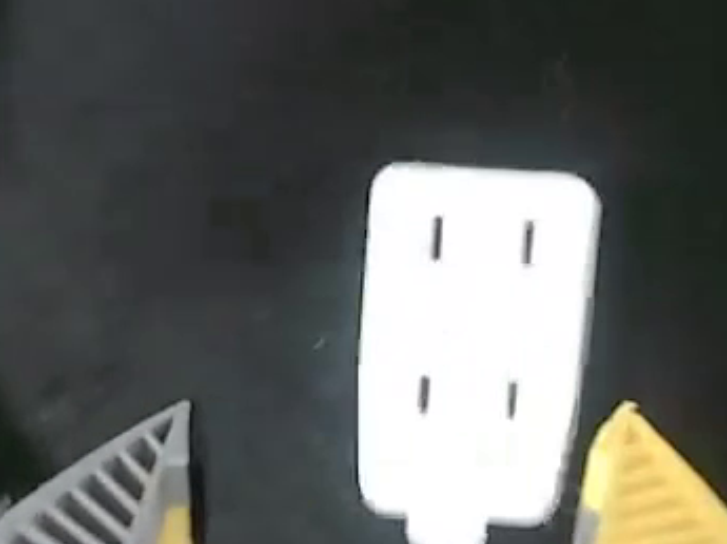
What's the distance from my viewpoint to the white outlet block at pixel (x=475, y=319), in millimeters? Number only.
134
What is the direct line distance between the point at (x=359, y=51) and the white outlet block at pixel (x=475, y=319), in millimeters? Number only.
44
Tell me if the point at (x=519, y=477) is beyond 250 mm from the camera. Write 1 for yes and 0 for no.
0
Tell me how far it is between the point at (x=496, y=87) and the point at (x=519, y=477). Use millimeters. Number only.
57
